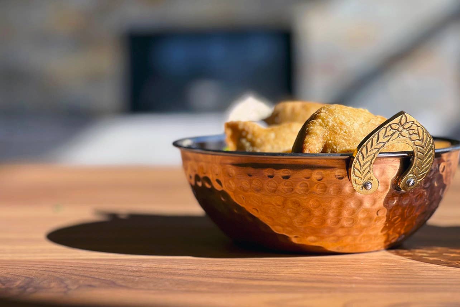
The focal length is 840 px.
(1) Tell me the distance from the viewpoint to the blurred dark screen. Roughly is fine. Tell me briefly.
Solution: I'd estimate 4.6 meters.
